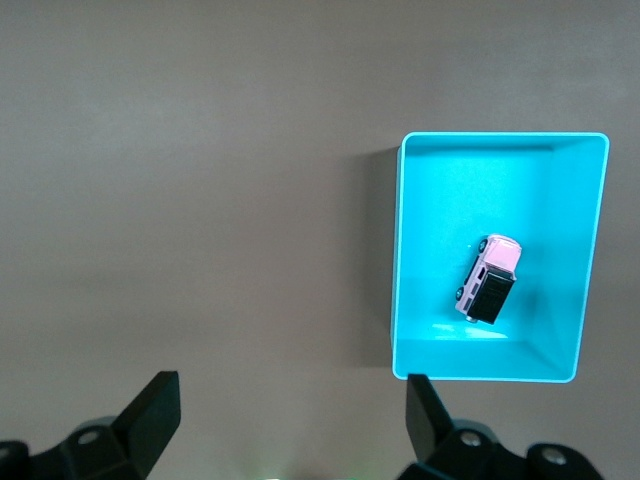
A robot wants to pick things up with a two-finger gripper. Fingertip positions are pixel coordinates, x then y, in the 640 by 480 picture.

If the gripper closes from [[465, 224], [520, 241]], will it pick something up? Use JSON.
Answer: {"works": false, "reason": "off_balance"}

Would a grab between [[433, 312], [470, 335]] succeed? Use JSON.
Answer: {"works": false, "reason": "misses"}

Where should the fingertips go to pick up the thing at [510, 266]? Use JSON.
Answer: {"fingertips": [[465, 260], [521, 275]]}

